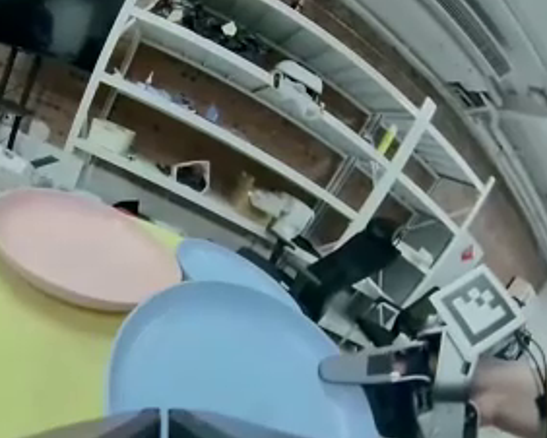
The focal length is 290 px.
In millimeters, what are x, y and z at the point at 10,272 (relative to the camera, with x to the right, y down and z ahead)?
(-246, 45, 200)

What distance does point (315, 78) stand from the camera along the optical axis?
1.881 metres

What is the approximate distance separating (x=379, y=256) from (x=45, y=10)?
248.6 cm

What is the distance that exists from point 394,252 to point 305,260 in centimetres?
72.4

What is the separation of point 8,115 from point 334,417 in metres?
2.781

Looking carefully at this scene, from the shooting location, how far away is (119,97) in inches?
80.13

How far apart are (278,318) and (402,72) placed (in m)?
3.047

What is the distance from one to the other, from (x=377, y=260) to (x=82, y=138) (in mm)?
1875

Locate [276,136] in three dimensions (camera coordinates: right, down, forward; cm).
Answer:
(4.1, -68.8, 253.4)

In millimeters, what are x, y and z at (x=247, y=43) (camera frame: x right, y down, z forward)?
(-98, -1057, 1708)

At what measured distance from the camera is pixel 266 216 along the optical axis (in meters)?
2.052

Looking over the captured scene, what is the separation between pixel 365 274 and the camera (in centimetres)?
159.0

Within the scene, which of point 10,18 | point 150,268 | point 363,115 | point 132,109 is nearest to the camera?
point 150,268

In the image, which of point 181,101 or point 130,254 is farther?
point 181,101

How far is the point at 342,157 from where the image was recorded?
2.755 meters

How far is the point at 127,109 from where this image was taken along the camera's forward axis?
2.082 metres

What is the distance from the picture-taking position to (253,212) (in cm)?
201.5

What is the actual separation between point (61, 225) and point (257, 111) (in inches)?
90.22

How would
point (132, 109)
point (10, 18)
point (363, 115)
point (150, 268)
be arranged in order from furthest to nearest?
point (363, 115)
point (132, 109)
point (10, 18)
point (150, 268)

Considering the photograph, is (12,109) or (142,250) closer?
(142,250)

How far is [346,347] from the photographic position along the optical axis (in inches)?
109.14

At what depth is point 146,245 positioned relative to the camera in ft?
1.339
